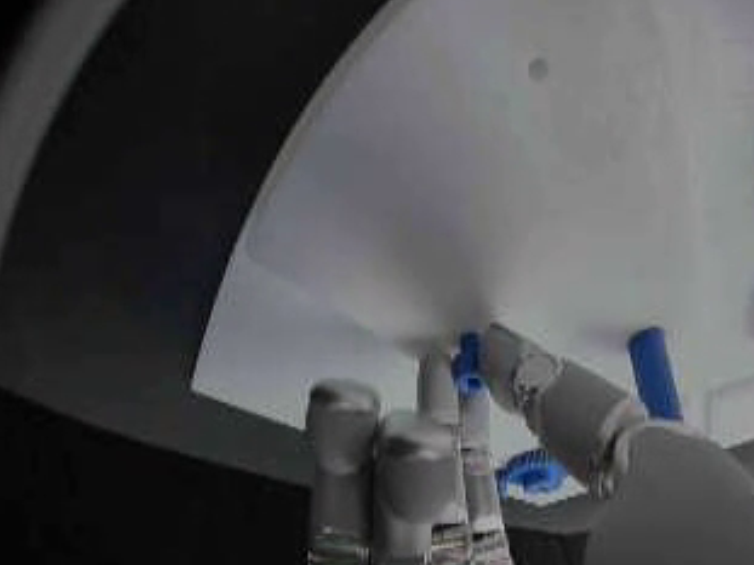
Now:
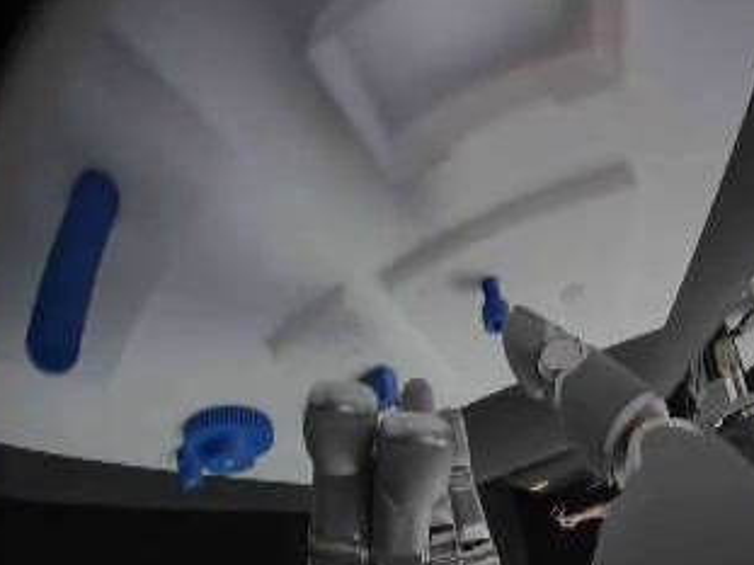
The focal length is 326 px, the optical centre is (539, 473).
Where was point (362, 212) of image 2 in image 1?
[722, 363]
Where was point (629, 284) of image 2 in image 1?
out of view
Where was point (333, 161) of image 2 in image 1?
[728, 342]
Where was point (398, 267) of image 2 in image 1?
[717, 388]
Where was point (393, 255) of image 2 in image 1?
[719, 382]
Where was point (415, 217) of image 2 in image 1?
[741, 367]
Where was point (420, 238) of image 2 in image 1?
[737, 377]
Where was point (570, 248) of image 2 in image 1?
out of view
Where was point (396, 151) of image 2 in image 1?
out of view
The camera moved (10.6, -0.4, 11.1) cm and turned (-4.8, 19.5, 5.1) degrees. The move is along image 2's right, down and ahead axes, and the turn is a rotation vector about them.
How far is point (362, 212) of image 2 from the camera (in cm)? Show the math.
Match in image 1: (722, 363)
Lens distortion: too large to triangulate
Estimated depth: about 9.2 cm
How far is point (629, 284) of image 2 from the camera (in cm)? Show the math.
Match in image 1: out of view, so can't triangulate
Estimated depth: about 19.8 cm
